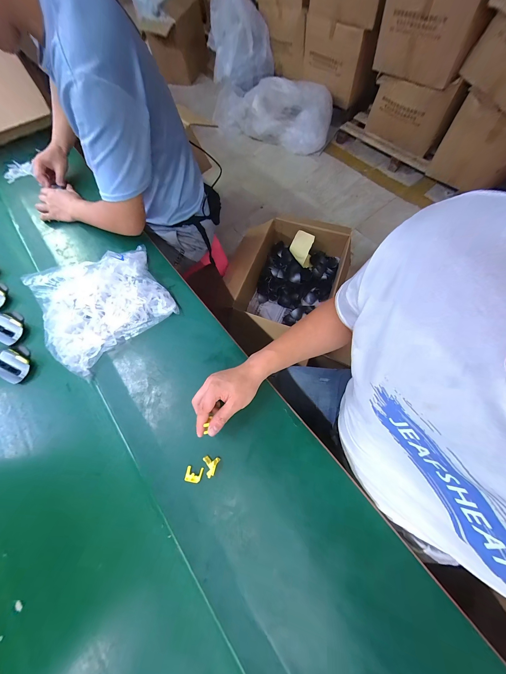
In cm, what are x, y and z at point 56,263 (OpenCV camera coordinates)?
(-54.9, -20.6, 64.1)

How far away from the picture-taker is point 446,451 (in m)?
0.231

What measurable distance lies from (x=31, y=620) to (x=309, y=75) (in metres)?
2.718

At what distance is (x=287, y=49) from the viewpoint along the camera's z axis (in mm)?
1354

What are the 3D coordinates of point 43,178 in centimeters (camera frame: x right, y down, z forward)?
(-64.5, -48.8, 70.7)

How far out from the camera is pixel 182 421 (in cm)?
47.4

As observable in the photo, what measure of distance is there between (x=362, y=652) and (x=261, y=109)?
2.379m

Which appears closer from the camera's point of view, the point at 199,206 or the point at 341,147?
the point at 199,206

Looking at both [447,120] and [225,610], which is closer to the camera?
[225,610]

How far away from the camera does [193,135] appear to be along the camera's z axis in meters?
1.032

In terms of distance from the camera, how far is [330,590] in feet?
1.221

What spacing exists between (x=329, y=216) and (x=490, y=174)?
0.785m

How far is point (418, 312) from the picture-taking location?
0.721ft

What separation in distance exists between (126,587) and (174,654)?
131 millimetres

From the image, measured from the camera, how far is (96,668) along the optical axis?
0.356 meters

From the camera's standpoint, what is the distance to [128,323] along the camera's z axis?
1.765 ft

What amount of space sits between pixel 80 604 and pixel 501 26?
1951 mm

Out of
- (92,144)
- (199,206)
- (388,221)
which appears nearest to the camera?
(92,144)

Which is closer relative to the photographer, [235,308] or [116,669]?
[116,669]

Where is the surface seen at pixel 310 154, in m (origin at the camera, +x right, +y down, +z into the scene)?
(0.397, -1.262, 1.585)

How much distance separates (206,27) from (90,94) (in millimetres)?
2401

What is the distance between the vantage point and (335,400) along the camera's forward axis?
1.942 ft

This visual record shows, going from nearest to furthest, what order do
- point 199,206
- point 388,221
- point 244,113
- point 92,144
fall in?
point 92,144 → point 199,206 → point 388,221 → point 244,113
